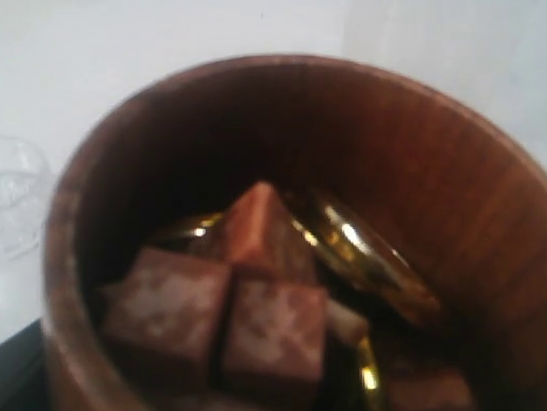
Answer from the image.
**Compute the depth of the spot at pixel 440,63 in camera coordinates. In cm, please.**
25.1 centimetres.

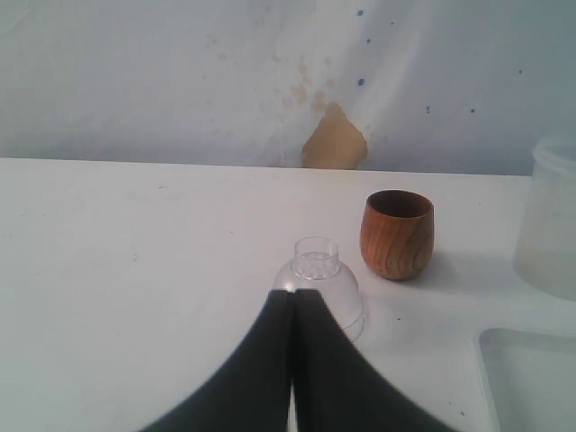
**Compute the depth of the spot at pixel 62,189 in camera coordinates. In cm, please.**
69.1 centimetres.

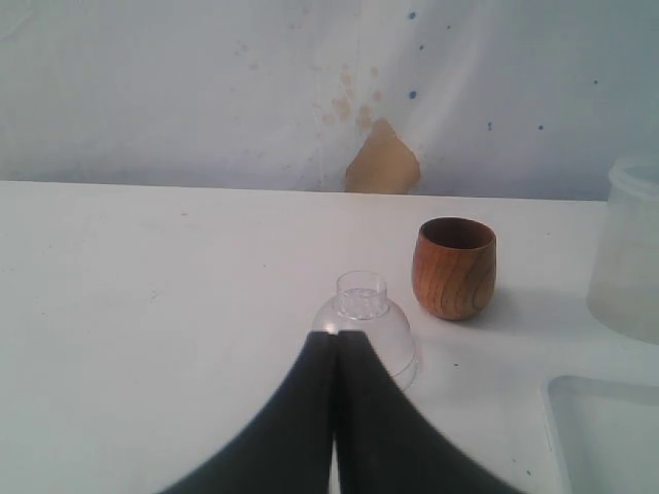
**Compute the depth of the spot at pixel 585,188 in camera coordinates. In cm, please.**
77.1 centimetres.

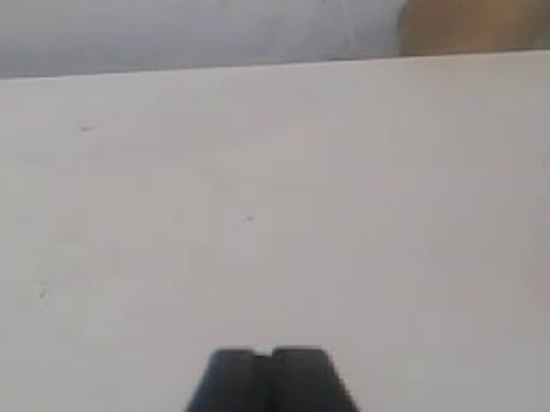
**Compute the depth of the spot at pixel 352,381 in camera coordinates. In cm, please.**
43.6 centimetres.

